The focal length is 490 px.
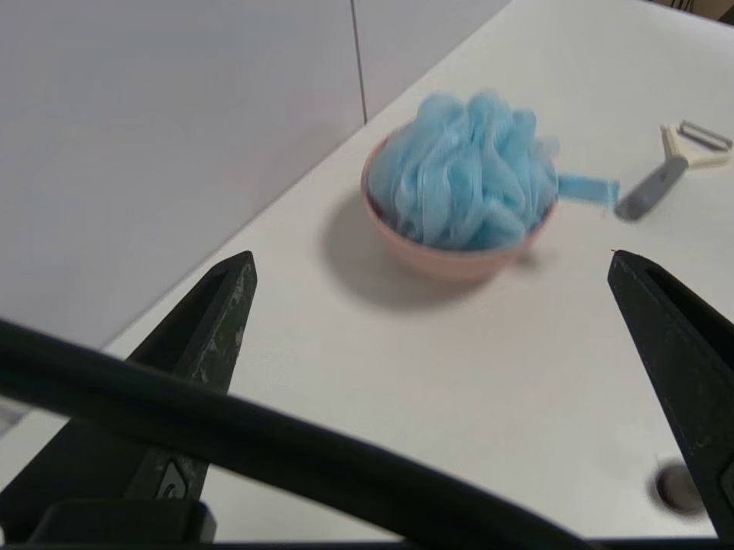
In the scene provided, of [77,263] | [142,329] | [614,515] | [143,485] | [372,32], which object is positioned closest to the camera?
[143,485]

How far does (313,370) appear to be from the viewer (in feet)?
1.255

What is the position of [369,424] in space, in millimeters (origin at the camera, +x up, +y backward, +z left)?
(-108, -355, -2)

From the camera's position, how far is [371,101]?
20.50 inches

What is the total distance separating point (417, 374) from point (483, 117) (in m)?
0.194

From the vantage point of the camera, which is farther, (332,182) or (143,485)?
(332,182)

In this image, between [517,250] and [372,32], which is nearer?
[517,250]

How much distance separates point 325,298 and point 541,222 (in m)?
0.184

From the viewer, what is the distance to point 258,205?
0.470 metres

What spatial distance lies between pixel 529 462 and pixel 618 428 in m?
0.068

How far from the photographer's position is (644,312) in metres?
0.104

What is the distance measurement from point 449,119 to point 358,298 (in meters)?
0.160

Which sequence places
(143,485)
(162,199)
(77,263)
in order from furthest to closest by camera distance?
(162,199) > (77,263) > (143,485)

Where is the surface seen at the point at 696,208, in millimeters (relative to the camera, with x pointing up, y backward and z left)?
(60, -426, -297)

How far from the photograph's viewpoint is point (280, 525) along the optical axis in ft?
1.063

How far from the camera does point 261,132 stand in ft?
1.405

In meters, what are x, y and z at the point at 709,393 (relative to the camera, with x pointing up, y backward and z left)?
(-0.021, -0.082, -0.060)

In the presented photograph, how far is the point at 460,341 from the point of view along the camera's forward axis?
38.2cm

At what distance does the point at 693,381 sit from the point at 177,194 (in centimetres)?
37.8

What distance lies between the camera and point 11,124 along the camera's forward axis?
11.14 inches

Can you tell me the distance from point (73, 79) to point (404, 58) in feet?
1.104

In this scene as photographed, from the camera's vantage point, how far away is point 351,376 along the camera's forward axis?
0.376 meters

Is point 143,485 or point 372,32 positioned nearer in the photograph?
point 143,485
